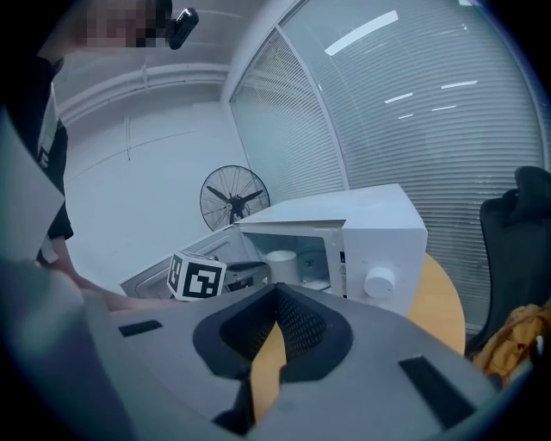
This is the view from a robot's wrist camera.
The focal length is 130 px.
Q1. Along the viewing direction, how far away is pixel (191, 123) in centimetres?
A1. 125.5 centimetres.

Q2. farther from camera: pixel (204, 230) than pixel (300, 233)? Write 1 for yes and 0 for no.
A2. 1

Q3. depth of pixel (359, 180)
Use centimetres.
A3. 63.5 centimetres.

